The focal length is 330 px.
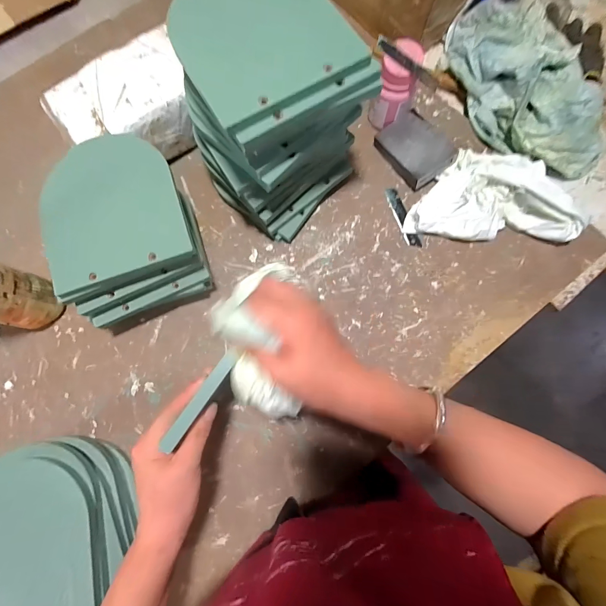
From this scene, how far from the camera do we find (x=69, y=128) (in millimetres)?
411

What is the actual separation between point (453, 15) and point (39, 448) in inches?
33.33

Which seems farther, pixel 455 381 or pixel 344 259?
pixel 344 259

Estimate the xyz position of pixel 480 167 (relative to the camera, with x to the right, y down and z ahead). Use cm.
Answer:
(24.1, -18.4, 45.5)

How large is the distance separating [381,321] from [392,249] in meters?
0.105

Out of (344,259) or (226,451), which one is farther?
(344,259)

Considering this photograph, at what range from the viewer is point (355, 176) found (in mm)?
504

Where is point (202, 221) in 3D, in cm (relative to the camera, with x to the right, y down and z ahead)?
(-14.8, -12.1, 48.8)

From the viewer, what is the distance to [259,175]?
1.123 feet

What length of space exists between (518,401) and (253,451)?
4.068 ft

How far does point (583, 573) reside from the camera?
0.691 ft

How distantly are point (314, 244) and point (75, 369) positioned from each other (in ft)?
1.204

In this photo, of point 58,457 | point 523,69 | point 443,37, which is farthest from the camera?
point 443,37

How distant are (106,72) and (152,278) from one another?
280 mm

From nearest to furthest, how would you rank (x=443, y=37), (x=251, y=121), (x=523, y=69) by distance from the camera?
(x=251, y=121), (x=523, y=69), (x=443, y=37)

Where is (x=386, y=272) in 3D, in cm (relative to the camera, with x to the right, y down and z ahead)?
(11.5, -4.3, 46.4)

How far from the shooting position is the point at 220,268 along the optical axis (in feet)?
1.534

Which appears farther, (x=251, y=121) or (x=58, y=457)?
(x=58, y=457)

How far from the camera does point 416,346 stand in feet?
1.431

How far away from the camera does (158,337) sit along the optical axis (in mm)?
450

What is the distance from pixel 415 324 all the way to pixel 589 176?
0.366m

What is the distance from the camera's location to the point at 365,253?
0.470 m

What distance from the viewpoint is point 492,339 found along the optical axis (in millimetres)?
438
